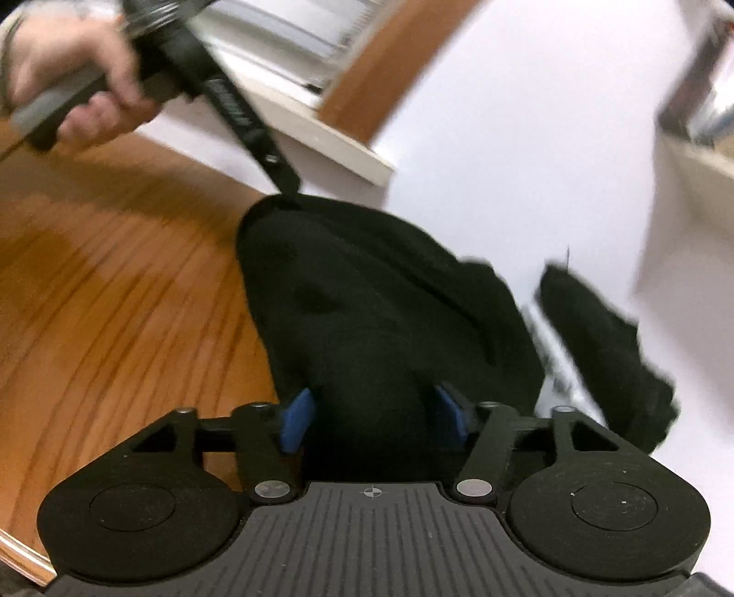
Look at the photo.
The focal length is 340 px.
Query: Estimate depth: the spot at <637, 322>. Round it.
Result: 52 cm from the camera.
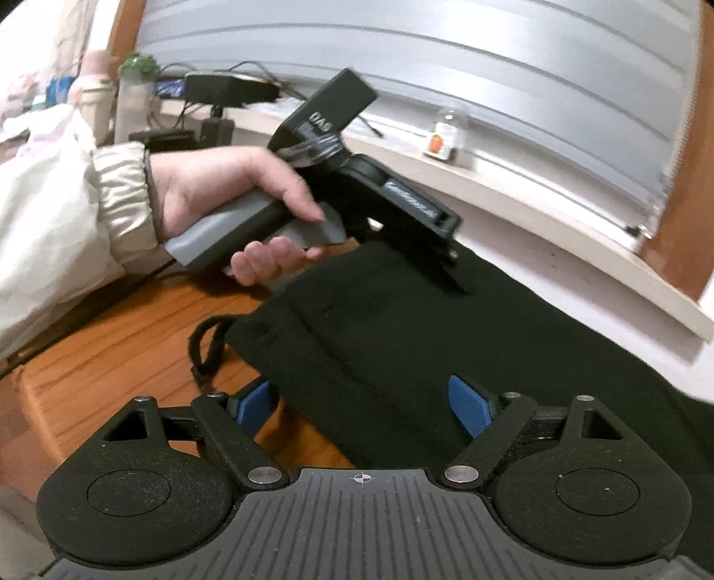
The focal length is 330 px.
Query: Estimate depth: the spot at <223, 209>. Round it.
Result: 21 cm from the camera.
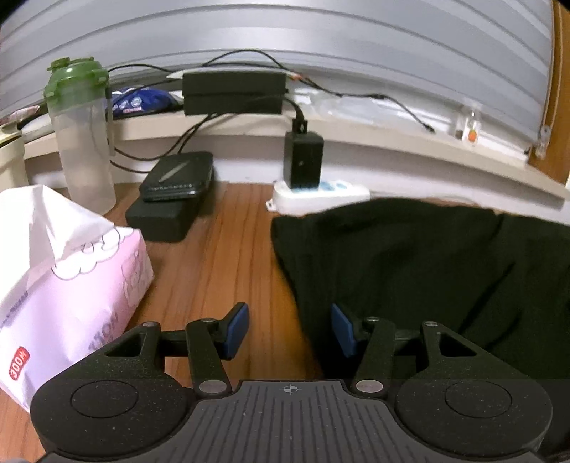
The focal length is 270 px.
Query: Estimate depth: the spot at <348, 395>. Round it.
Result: 5 cm from the camera.
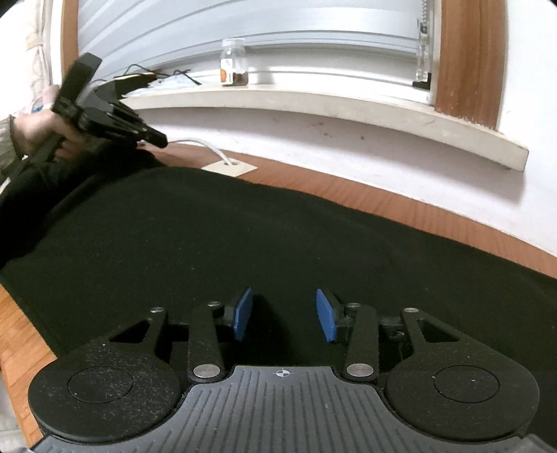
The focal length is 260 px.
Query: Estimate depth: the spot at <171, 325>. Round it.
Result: 8 cm from the camera.
